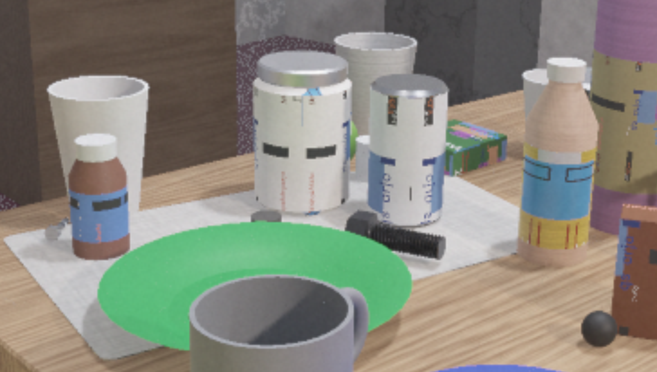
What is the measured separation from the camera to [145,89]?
3.038ft

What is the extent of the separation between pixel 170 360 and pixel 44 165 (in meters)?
1.930

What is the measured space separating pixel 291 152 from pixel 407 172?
0.101 metres

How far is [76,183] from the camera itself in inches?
33.35

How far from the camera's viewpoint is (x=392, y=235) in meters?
0.859

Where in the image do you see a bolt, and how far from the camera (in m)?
[396, 237], 0.858 m

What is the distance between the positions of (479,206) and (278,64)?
222mm

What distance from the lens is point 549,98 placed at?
825 mm

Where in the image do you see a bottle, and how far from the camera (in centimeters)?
(98, 199), 84.8 centimeters

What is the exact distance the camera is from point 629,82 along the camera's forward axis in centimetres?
87.3

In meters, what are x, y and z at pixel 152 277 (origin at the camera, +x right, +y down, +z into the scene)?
(-0.126, 0.066, 0.807)

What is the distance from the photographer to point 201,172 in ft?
3.487

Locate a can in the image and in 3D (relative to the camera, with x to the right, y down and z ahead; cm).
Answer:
(407, 148), at (6.5, -3.1, 90.0)

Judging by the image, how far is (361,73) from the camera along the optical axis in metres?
1.090

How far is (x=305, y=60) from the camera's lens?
0.945 metres

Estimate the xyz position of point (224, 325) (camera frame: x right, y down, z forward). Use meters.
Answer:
(-0.060, 0.081, 0.647)
